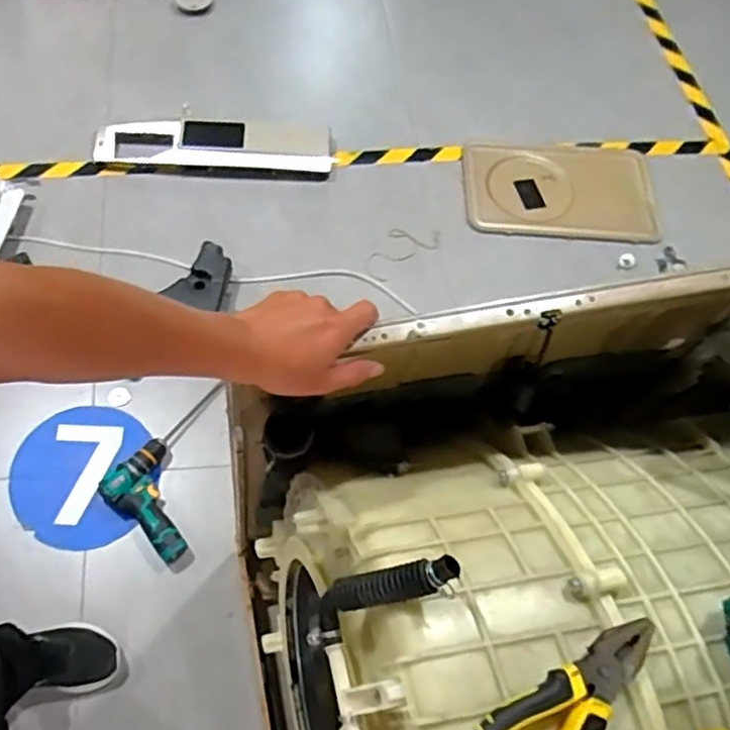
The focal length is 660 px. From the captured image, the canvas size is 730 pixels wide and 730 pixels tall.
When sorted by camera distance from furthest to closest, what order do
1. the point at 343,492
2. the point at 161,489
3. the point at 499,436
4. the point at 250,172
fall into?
1. the point at 250,172
2. the point at 161,489
3. the point at 499,436
4. the point at 343,492

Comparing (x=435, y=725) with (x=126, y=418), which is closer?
(x=435, y=725)

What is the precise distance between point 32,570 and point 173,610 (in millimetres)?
275

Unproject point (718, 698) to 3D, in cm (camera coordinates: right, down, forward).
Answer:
(24.4, 23.6, 51.7)

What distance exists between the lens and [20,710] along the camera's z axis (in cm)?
100.1

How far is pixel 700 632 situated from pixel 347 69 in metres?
1.614

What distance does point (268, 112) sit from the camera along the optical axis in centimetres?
174.7

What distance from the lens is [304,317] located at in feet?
1.635

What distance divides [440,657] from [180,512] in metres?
0.847

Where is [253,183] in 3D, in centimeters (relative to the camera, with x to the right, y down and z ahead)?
(-27.4, -43.8, 158.3)

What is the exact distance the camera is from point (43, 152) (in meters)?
1.556

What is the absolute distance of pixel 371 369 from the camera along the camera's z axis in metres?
0.537

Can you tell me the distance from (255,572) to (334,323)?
2.595 feet

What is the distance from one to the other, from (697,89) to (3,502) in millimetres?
1934

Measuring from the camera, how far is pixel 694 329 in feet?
2.386

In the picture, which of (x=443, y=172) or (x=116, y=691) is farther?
(x=443, y=172)

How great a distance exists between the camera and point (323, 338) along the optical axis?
0.492 meters

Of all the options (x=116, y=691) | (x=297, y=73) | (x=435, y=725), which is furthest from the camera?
(x=297, y=73)

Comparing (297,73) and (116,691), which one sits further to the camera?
(297,73)

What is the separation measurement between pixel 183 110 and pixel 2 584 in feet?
3.896

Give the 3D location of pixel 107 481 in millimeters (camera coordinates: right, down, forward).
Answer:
(-481, 217, 1177)

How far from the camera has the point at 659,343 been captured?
0.732 meters

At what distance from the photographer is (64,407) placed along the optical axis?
127.5cm
